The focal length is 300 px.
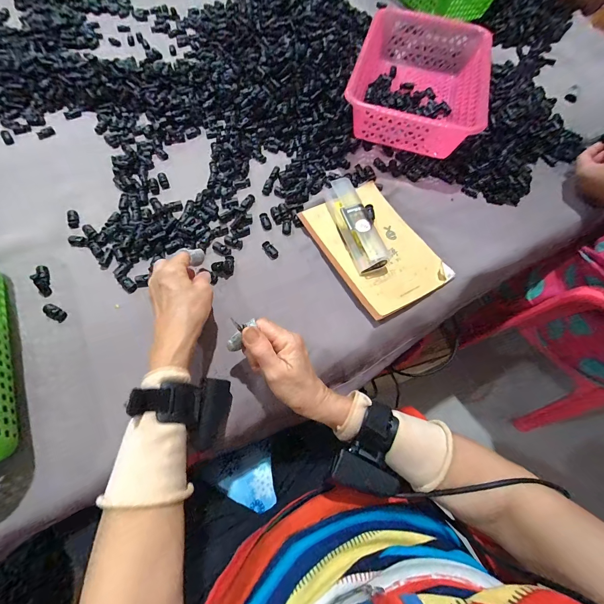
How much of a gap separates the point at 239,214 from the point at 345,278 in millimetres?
195

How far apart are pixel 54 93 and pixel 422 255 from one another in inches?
28.17

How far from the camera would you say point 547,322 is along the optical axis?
2.047ft

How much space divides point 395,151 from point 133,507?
598 mm

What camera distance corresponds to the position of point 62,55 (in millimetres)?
589

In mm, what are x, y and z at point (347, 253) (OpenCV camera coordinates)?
(68, -72, 442)

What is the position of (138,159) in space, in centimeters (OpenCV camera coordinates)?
(-27.5, -23.9, 50.3)

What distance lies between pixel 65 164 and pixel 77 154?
2.8cm

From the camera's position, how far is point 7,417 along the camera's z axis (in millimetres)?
310

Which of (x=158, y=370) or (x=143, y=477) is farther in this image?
(x=158, y=370)

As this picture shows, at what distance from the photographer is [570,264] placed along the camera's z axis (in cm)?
57.9

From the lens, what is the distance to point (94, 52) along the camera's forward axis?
634 millimetres

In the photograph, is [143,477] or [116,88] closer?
[143,477]

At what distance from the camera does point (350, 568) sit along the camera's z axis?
0.26m

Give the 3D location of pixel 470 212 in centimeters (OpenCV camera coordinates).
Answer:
(28.9, -15.4, 51.2)

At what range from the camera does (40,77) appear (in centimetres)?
55.0

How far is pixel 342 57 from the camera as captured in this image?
572 millimetres

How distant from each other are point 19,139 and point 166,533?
0.66 m

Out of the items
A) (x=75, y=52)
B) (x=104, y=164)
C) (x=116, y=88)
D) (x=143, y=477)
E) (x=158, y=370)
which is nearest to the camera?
(x=143, y=477)

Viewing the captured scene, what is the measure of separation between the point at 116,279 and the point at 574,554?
0.55 metres

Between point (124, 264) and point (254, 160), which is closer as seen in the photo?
point (124, 264)

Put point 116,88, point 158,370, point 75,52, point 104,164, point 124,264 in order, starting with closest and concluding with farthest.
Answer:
1. point 158,370
2. point 124,264
3. point 104,164
4. point 116,88
5. point 75,52

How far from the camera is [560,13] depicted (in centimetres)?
76.5
